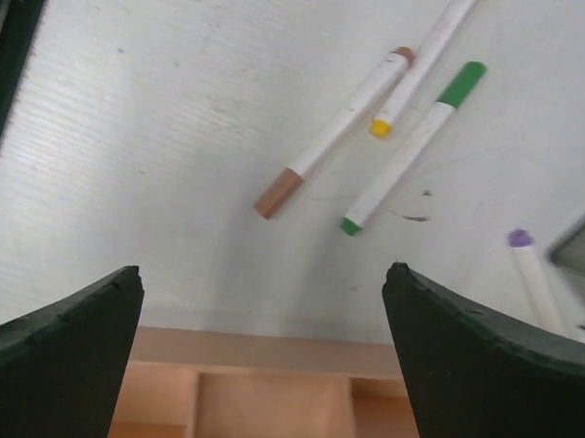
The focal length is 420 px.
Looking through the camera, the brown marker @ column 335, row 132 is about 23.2 centimeters away.
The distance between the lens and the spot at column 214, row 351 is 22.1 centimeters.
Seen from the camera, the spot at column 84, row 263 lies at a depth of 22.5 centimeters.
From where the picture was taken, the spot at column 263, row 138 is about 23.5 centimeters away.
